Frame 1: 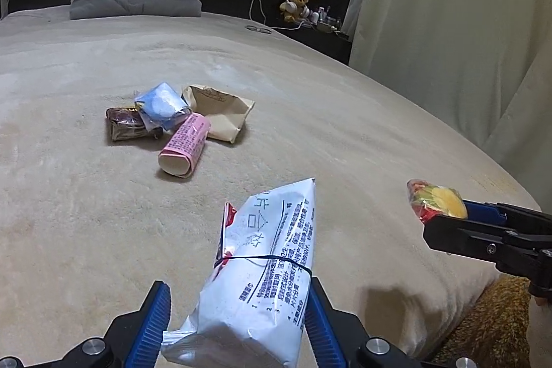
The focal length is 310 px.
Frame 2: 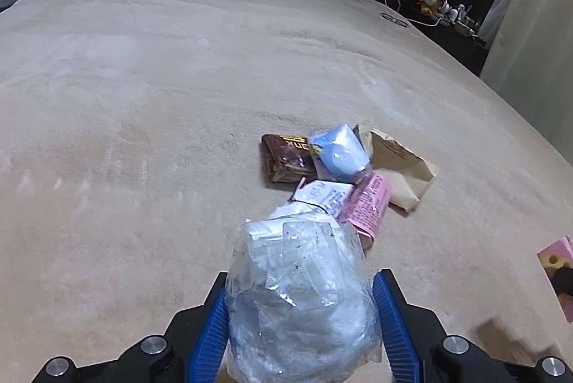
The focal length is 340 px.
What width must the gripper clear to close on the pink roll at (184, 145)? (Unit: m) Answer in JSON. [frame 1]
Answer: {"value_m": 0.030}
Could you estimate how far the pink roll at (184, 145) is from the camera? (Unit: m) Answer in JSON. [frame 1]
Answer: {"value_m": 0.262}
